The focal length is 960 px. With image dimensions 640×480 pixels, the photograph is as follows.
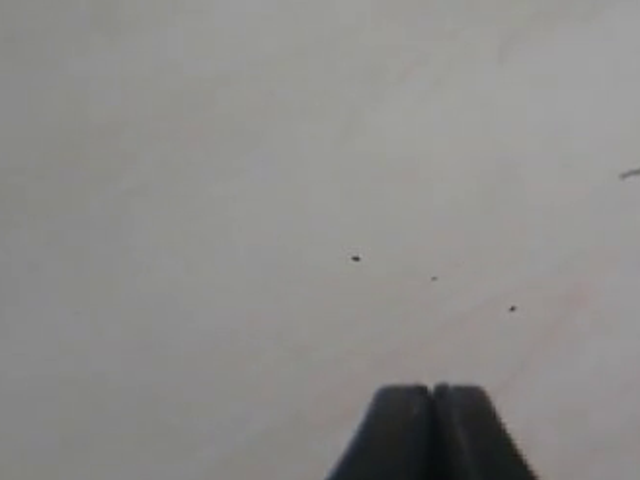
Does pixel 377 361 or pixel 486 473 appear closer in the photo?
pixel 486 473

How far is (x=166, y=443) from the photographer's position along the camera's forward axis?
0.204 m

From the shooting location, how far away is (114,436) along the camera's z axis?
20.5 centimetres

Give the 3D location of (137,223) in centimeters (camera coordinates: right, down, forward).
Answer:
(-4.0, -0.4, 22.2)

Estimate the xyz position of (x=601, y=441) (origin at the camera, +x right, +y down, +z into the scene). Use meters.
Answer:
(0.060, 0.043, 0.202)

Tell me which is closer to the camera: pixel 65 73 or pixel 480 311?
pixel 480 311

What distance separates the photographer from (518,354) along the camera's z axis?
20.9 centimetres

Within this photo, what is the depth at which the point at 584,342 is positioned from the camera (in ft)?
0.687

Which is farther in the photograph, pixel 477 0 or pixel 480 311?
pixel 477 0

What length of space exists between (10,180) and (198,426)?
0.233 feet

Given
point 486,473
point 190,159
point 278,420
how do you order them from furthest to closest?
point 190,159
point 278,420
point 486,473

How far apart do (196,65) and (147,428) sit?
8.6 centimetres

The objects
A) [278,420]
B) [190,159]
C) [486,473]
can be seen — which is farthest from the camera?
[190,159]

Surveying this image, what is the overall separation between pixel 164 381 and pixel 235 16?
0.299 feet

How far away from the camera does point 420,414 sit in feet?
0.349

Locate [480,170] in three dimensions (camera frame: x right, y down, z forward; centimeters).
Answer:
(3.8, -1.6, 22.4)

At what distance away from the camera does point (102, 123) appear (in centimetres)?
23.0

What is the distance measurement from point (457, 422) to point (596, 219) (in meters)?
0.129

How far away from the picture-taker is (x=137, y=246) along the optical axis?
22.0 cm

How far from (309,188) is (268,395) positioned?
4.8 centimetres

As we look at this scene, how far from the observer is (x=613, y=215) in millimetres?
220

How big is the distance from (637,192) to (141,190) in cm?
11.5

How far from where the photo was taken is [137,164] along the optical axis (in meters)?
0.227
